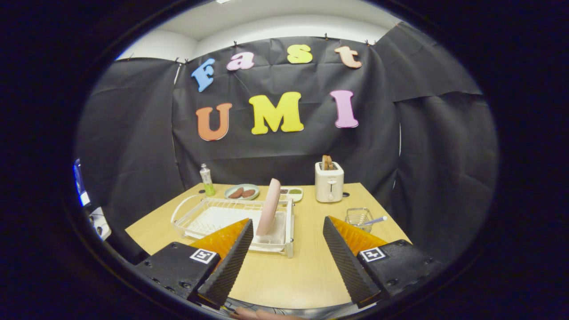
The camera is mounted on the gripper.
point-to-point distance the little divided tray at (291, 193)–the surface at (234, 151) (inches): 20.2
point-to-point distance the wooden table at (306, 266)–the cream toaster at (330, 182) (inches): 16.1
point-to-point distance the small plate at (242, 192)–the surface at (358, 175) (inches): 30.3
point-to-point distance the white dish rack at (213, 217)–the surface at (279, 97) (inches): 34.5
